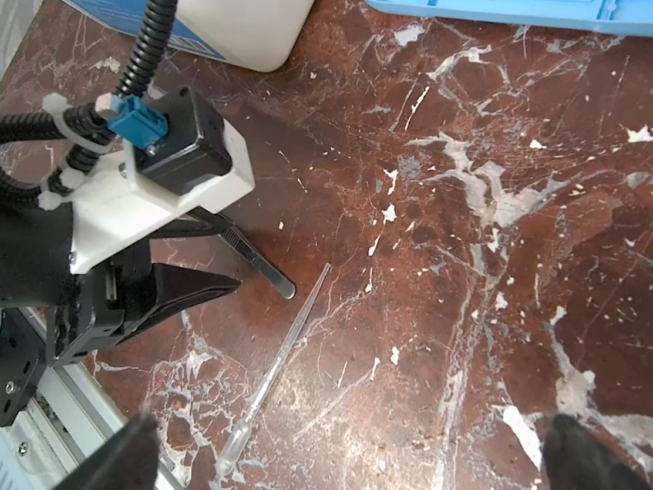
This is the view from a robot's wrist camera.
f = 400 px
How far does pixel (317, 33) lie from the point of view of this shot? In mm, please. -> 310 millimetres
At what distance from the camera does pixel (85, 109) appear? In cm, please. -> 14.8 centimetres
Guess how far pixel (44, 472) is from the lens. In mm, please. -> 355 millimetres
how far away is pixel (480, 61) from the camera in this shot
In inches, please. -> 9.7 inches
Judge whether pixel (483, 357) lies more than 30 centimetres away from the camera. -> Nope
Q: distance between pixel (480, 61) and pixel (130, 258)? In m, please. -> 0.235 metres
